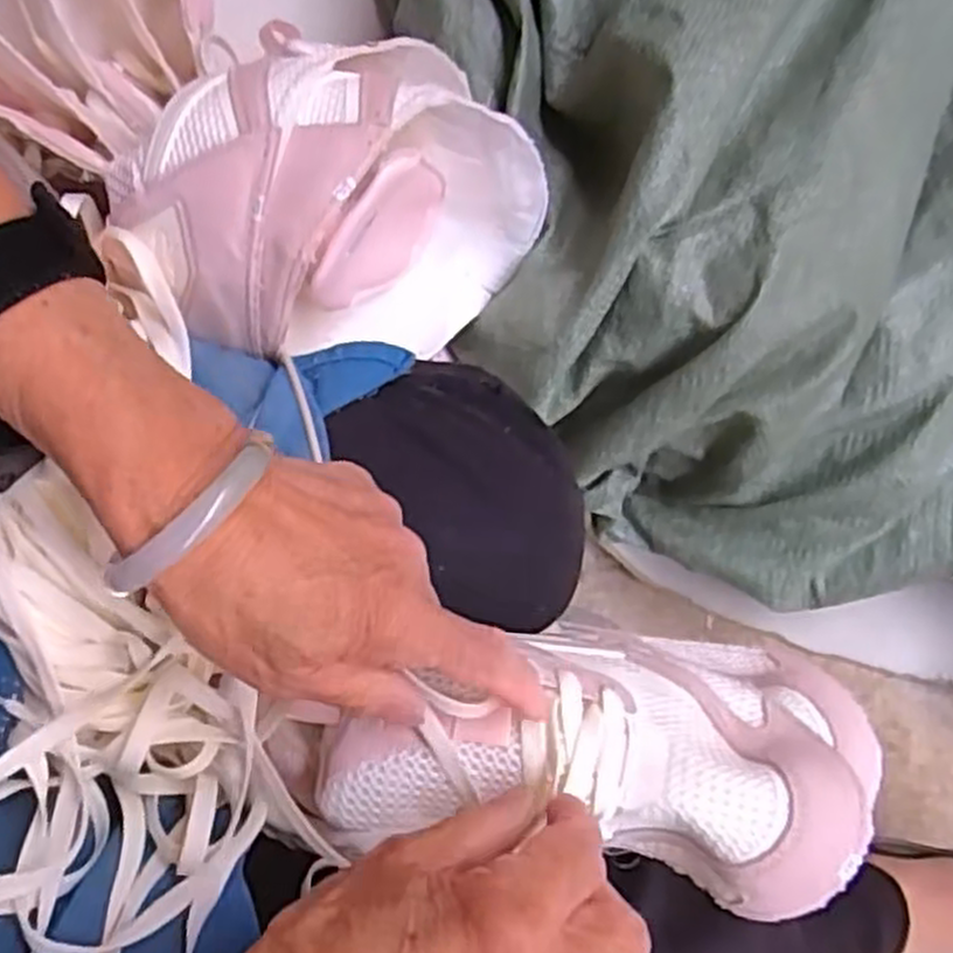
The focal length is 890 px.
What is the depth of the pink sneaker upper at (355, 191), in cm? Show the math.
Edge pixels: (108, 191), (548, 191)
Actual size: about 21.6 cm
Size in pixels = 548 - 108 = 440 px
Distance = focal length * actual size / size in pixels = 890 * 21.6 / 440 = 43.7 cm
